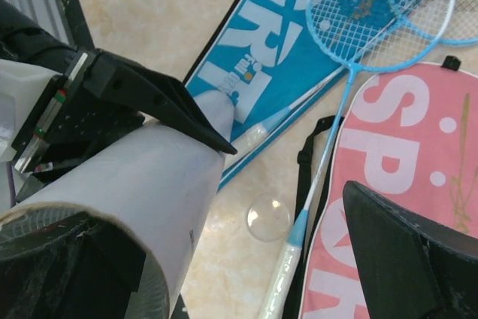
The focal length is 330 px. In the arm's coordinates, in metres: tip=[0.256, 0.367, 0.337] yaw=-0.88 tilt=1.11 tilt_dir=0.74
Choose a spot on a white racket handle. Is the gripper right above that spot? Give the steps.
White racket handle: pixel (256, 133)
Where the gripper would land: (272, 210)
Error right in the image ≈ -0.021 m
Error up in the image ≈ 0.105 m
Image right, in the arm's axes = (cos(yaw), sin(yaw)) = (cos(-0.88), sin(-0.88)) = (0.637, -0.771)
Image up, in the arm's axes = (-sin(yaw), cos(yaw)) = (0.771, 0.637)
Move = error right × image right + error up × image up = -0.021 × (0.637, -0.771) + 0.105 × (0.771, 0.637) = (0.068, 0.083) m
Target = tip + move = (0.256, 0.367) + (0.068, 0.083) = (0.324, 0.450) m
Length of the move = √(0.068² + 0.083²) = 0.107 m
Lined up (within 0.02 m)? 0.107 ≥ 0.02, so no
